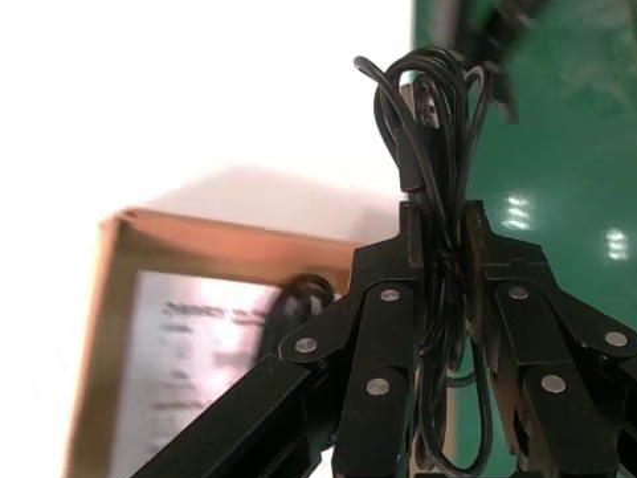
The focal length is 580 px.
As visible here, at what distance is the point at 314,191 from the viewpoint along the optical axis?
435 millimetres

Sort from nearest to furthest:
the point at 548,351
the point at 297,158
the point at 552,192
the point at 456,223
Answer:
the point at 548,351 → the point at 456,223 → the point at 297,158 → the point at 552,192

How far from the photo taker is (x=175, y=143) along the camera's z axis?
1.231 ft

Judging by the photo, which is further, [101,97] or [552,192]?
[552,192]

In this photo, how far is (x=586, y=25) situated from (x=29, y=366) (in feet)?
8.182

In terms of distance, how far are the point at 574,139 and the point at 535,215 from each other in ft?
1.437

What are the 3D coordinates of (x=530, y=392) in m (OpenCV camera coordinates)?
(0.032, 0.023, 0.084)

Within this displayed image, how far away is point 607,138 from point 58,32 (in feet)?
7.475

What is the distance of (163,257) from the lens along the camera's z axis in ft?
1.168

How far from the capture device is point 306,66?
0.446 meters

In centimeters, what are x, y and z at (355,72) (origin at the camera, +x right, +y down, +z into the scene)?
(3.2, -14.0, 47.9)

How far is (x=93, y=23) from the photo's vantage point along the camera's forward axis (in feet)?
1.157

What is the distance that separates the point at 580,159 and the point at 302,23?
188.5cm

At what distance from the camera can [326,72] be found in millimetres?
458

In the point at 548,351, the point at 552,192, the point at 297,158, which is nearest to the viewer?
the point at 548,351

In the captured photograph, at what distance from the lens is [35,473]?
309 mm

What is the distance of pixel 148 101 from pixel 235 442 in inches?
12.53

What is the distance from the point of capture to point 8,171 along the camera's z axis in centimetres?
31.9

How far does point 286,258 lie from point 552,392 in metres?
0.312

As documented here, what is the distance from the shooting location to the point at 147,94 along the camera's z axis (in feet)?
1.207

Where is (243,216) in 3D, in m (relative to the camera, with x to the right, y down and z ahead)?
(-0.049, -0.015, 0.396)

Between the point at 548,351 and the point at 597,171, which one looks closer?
the point at 548,351
